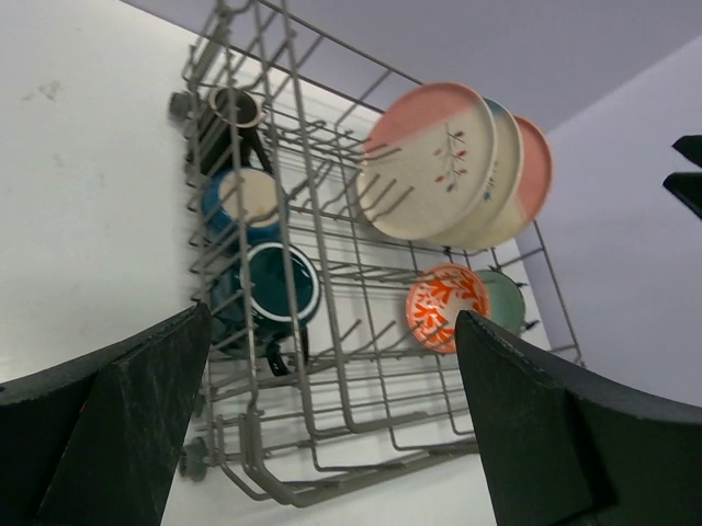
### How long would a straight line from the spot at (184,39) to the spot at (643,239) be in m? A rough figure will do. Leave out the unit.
0.83

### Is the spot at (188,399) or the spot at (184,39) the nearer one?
spot at (188,399)

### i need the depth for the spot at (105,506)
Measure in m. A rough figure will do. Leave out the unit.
0.09

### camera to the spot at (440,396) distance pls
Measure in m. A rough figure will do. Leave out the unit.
0.59

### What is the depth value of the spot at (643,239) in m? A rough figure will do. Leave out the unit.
0.79

